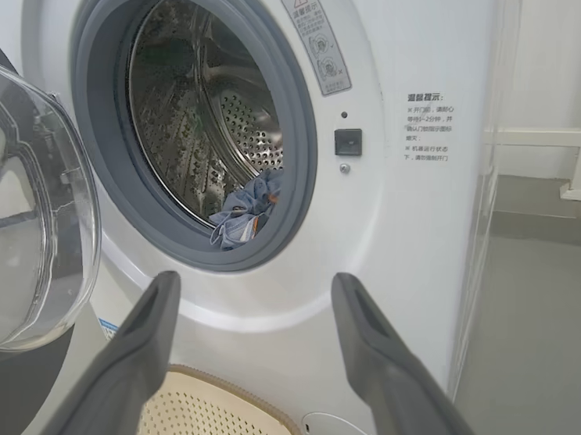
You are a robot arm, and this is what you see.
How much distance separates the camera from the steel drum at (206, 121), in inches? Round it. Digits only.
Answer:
28
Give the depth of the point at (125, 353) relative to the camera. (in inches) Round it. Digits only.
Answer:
3
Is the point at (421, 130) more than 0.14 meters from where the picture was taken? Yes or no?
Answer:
yes
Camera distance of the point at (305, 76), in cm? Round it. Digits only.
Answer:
30
